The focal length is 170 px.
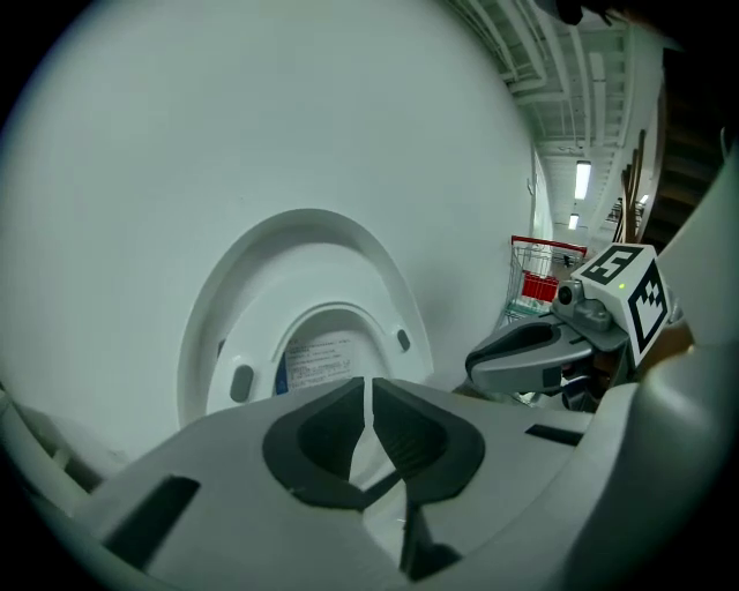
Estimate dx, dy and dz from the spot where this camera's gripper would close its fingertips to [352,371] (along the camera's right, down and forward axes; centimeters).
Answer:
(-3.9, 8.7, 19.0)

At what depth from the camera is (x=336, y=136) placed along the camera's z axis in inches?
10.13

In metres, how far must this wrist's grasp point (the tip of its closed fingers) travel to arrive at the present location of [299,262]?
0.192

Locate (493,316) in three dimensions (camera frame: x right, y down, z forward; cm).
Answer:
(79.1, 14.8, 97.9)

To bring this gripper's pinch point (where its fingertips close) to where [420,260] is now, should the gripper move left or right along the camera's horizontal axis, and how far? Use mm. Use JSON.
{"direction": "right", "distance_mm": 128}

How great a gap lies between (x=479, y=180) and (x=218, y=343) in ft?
2.908

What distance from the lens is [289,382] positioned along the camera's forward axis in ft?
0.763

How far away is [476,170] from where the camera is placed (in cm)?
52.6

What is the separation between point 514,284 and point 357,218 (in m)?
1.275

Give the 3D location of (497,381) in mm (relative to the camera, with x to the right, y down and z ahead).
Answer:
(102, 70, 113)

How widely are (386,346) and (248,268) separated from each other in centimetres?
22.6

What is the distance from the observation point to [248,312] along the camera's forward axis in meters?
0.167

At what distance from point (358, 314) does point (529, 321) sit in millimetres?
213

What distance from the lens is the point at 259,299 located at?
0.583ft

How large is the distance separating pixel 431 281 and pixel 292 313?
1.361 feet

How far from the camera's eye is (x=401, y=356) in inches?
11.08

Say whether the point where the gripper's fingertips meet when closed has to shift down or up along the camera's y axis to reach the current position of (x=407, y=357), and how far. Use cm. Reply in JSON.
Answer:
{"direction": "down", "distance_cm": 5.8}

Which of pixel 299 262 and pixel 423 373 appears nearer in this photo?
pixel 299 262

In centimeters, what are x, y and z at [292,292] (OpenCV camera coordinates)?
(-9.3, -0.1, 19.9)

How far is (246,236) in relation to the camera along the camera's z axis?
168 millimetres

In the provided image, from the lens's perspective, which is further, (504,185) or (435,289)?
(504,185)

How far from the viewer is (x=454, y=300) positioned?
0.608 metres

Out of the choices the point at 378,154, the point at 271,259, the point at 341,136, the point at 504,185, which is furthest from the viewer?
the point at 504,185

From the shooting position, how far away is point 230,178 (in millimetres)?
185

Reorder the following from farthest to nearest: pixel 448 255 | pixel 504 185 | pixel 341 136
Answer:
1. pixel 504 185
2. pixel 448 255
3. pixel 341 136

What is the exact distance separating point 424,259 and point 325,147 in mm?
349
